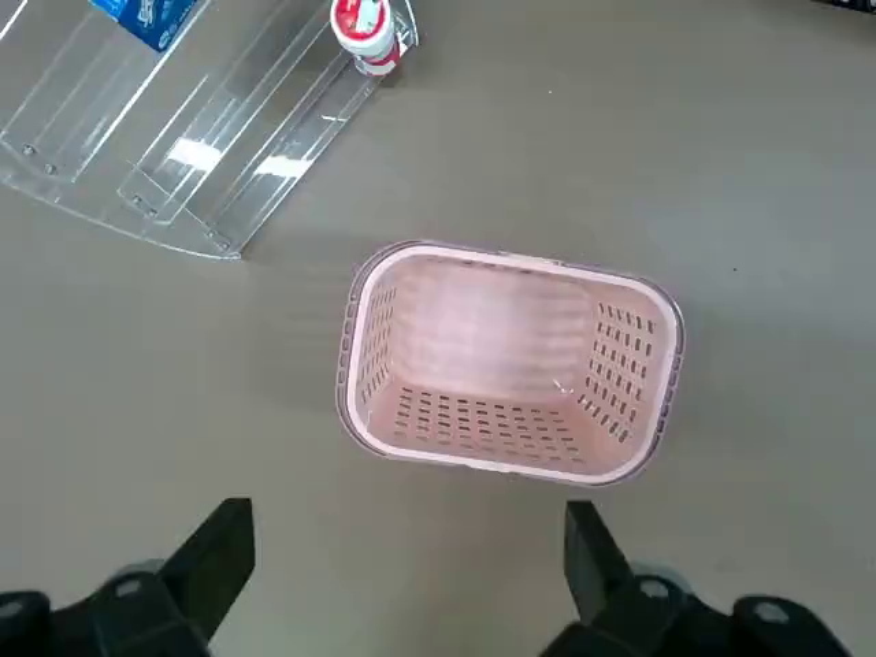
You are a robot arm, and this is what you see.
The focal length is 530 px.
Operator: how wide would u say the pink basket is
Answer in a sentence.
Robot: I'd estimate 19.9 centimetres.
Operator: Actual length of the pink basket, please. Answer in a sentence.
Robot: It's about 29.9 centimetres long.
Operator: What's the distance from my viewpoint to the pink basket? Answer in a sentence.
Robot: It's about 64.4 centimetres away.
